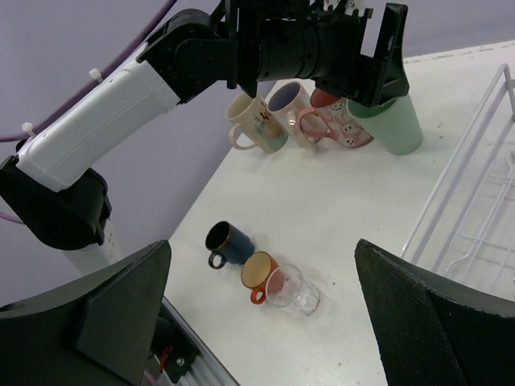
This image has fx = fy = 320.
**I need to know whether the dark blue mug is less than 1000 mm from the hand's fingertips.**
yes

**find the forward offset of the orange cup from the fingertips along the tool axis**
Looks like 158 mm.

**Test item: indicate whether the orange cup is located left or right of the gripper.**
left

**How far left or right of the fingertips is the pale green cylindrical tumbler?**
191 mm to the right, approximately.

